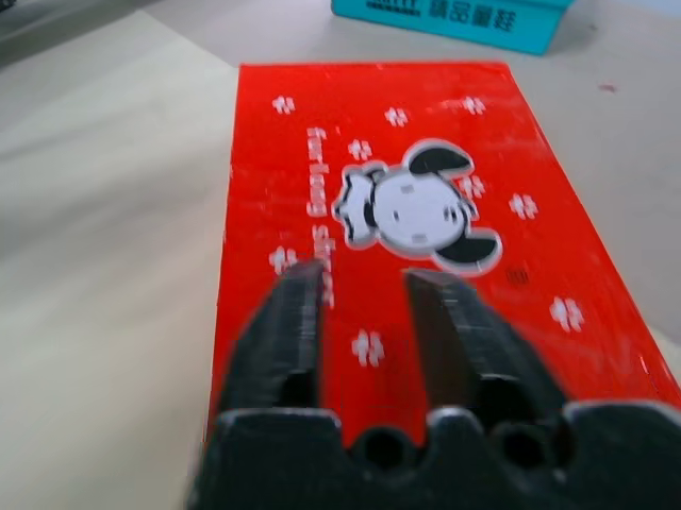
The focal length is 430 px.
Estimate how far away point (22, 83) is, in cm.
35.3
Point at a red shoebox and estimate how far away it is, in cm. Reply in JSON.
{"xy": [377, 170], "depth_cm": 17.0}
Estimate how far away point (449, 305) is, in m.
0.082
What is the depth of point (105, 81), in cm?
36.0
